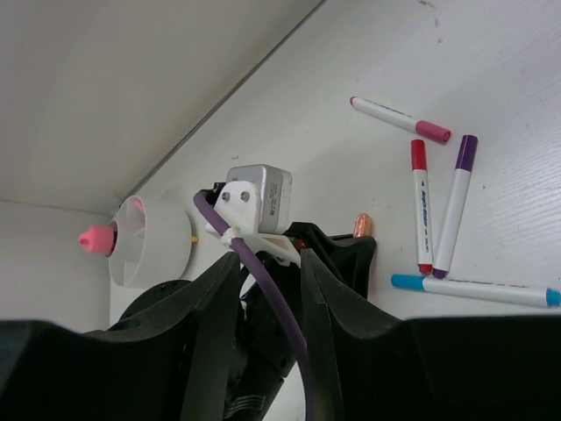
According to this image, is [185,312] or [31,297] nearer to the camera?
[185,312]

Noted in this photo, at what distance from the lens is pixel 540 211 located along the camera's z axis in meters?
0.25

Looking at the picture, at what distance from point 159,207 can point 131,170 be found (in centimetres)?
31.1

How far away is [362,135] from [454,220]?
0.14 metres

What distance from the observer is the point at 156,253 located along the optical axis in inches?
20.46

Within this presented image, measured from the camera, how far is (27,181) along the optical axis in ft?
2.48

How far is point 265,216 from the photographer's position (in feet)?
0.69

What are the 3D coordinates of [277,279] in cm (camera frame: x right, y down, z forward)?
(-0.3, 4.6, 24.0)

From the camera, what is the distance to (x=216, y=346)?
94 millimetres

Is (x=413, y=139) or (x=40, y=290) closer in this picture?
(x=413, y=139)

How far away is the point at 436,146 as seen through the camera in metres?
0.32

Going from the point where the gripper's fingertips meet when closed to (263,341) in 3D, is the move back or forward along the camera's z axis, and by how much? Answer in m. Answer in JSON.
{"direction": "forward", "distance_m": 0.067}

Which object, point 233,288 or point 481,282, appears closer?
point 233,288

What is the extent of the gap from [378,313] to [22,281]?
0.92 m

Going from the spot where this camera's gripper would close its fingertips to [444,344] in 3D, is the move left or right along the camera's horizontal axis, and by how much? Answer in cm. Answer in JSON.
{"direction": "right", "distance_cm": 2.1}

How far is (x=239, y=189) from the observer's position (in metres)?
0.21

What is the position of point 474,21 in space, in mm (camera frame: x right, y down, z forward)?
(175, -174, 311)

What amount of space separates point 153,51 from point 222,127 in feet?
0.50

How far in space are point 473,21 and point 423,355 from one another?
0.37 m

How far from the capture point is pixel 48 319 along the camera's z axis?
2.501 feet

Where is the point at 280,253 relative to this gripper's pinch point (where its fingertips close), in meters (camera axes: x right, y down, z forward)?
(0.004, 0.006, 0.069)

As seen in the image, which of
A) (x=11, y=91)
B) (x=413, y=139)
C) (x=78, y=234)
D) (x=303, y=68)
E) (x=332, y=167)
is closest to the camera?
(x=413, y=139)

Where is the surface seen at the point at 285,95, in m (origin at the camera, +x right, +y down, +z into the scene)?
(0.004, -0.165, 0.484)

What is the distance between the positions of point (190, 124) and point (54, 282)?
0.50 metres

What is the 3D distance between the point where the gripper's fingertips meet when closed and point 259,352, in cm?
9.4

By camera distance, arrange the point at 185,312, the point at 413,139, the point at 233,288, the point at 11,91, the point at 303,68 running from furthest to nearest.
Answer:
the point at 11,91
the point at 303,68
the point at 413,139
the point at 233,288
the point at 185,312

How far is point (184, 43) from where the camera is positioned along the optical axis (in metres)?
0.52
